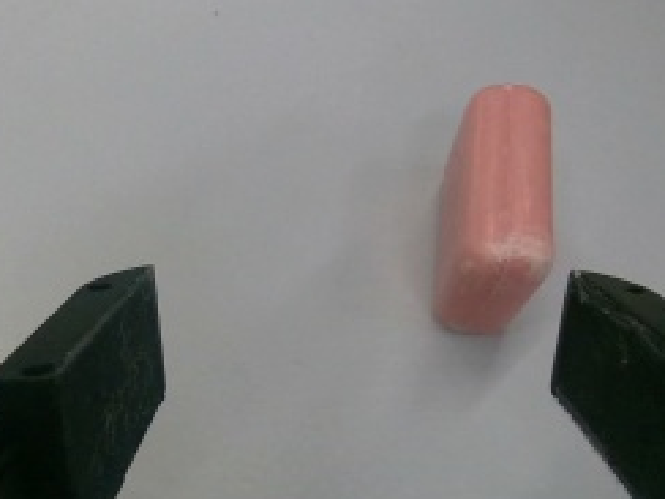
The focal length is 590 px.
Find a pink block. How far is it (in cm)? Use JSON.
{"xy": [494, 205], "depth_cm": 18.4}
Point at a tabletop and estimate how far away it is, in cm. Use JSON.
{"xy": [290, 118], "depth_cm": 26.6}
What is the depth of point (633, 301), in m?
0.09
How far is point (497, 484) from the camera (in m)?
0.20
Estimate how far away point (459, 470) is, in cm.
20.3
